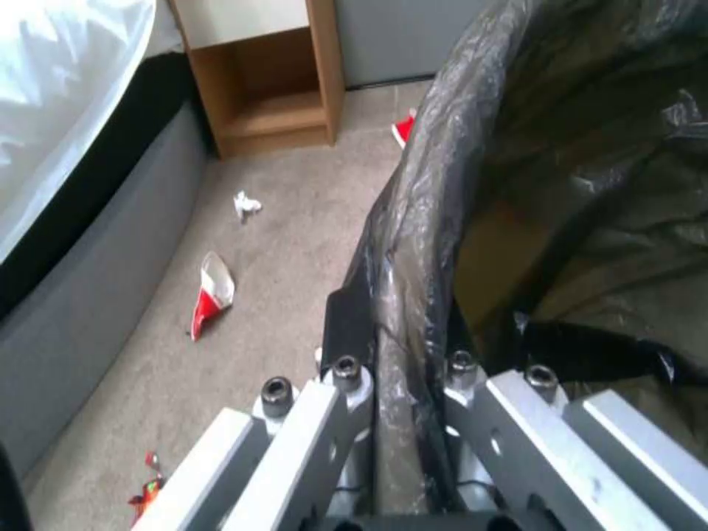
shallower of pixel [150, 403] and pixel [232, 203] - Pixel [150, 403].
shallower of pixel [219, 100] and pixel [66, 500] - Pixel [66, 500].
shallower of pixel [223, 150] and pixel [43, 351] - Pixel [43, 351].
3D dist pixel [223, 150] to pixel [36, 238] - 64.2 centimetres.
